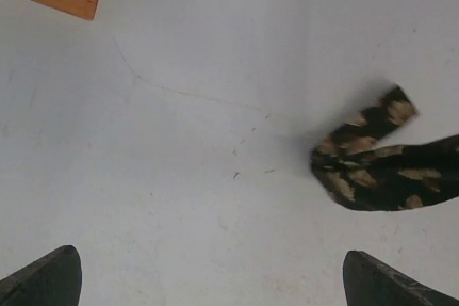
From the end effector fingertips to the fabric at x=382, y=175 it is 25.3 cm.
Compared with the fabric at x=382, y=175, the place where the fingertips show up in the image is lower.
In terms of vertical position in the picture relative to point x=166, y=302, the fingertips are further up.
